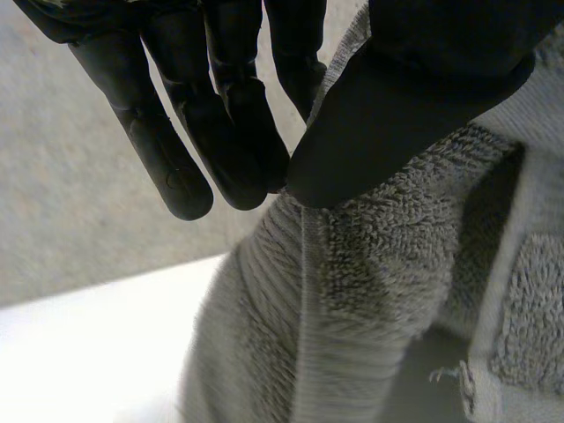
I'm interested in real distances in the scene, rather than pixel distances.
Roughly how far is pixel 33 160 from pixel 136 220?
0.575 ft

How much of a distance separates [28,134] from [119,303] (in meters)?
0.295

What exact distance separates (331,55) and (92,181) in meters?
0.511

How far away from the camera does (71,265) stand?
1.849 feet

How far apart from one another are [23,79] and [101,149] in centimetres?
14.1

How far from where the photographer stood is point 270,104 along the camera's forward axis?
663 millimetres

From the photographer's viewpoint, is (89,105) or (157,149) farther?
(89,105)

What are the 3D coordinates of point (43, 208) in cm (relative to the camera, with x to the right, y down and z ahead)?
(-37.7, -1.0, 54.0)

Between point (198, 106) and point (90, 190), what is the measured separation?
51.8 cm

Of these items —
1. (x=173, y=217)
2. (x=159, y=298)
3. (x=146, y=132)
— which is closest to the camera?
(x=146, y=132)

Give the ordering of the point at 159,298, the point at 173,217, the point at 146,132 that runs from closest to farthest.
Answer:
1. the point at 146,132
2. the point at 159,298
3. the point at 173,217

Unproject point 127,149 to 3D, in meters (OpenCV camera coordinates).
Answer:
(-0.260, -0.109, 0.577)

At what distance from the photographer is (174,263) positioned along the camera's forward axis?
0.622 meters

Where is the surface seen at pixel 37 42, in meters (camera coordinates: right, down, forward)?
(-0.368, -0.258, 0.515)

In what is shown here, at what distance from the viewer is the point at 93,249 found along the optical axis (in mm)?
574

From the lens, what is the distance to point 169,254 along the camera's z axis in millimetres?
620

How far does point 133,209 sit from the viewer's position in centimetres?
59.0

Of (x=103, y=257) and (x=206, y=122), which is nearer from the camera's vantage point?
(x=206, y=122)

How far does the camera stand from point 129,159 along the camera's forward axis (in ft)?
1.904

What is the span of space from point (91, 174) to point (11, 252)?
168mm

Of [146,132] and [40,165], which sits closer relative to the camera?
[146,132]

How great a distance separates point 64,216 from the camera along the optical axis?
553 mm

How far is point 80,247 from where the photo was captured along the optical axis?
1.855 feet
